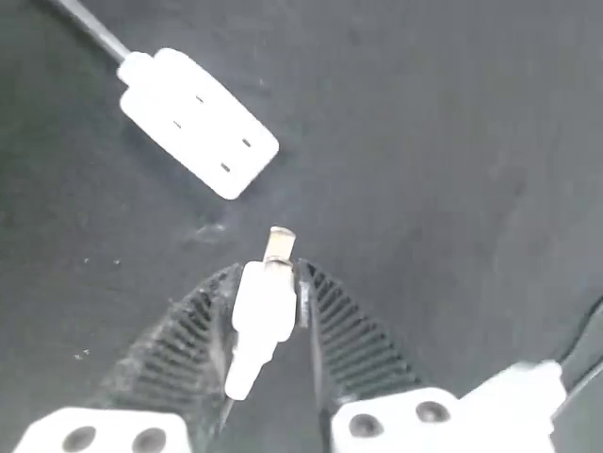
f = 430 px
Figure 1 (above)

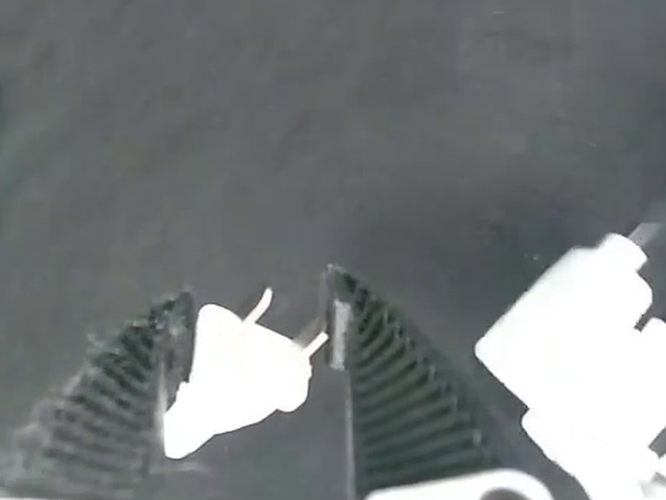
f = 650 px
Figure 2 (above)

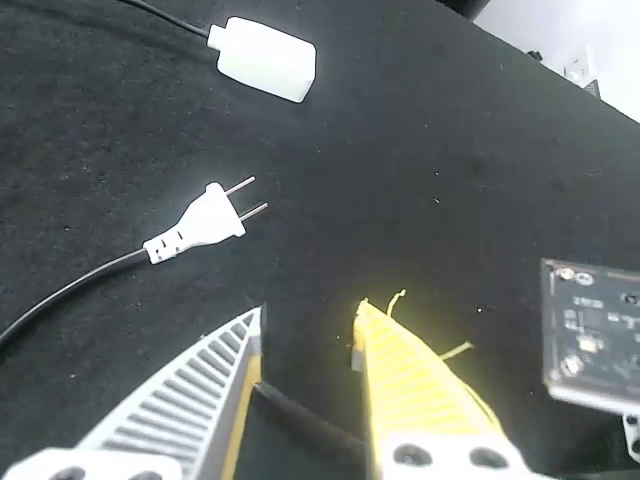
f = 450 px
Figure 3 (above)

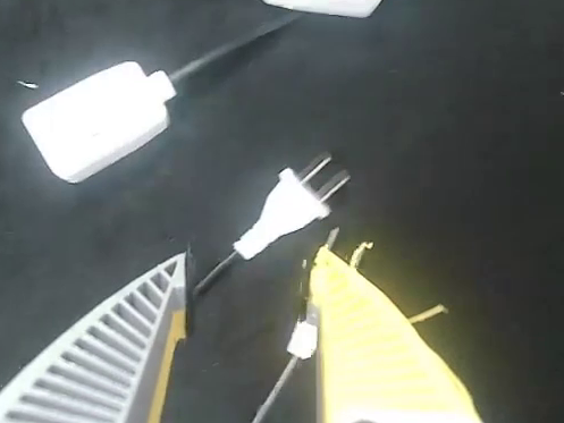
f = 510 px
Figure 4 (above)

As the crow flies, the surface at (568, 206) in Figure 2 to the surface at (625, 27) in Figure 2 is 0.055 m.
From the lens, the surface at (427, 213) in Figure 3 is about 0.249 m away.
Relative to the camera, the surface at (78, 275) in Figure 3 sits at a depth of 0.166 m.
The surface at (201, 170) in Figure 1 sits 0.153 m from the camera.
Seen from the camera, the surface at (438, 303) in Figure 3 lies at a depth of 0.224 m.
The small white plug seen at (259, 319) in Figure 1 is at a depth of 0.114 m.
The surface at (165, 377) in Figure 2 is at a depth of 0.101 m.
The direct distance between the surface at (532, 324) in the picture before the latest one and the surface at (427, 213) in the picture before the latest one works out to 0.080 m.
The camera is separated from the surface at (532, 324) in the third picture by 0.241 m.
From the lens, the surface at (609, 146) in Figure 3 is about 0.353 m away.
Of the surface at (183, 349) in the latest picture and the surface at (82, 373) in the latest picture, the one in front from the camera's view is the surface at (82, 373) in the latest picture.
